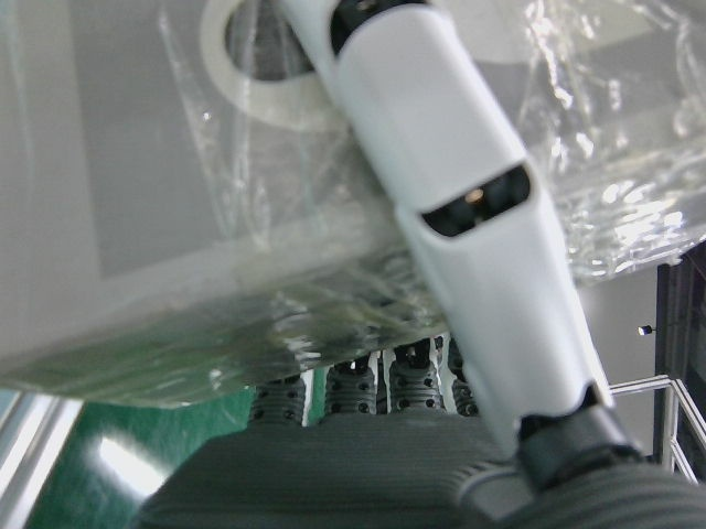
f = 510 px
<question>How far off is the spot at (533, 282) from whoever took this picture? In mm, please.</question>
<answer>69 mm</answer>
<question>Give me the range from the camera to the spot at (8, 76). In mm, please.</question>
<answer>96 mm</answer>
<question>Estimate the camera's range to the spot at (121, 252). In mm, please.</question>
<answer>87 mm</answer>
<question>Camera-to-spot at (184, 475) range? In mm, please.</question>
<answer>96 mm</answer>
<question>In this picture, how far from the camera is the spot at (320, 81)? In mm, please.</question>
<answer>87 mm</answer>
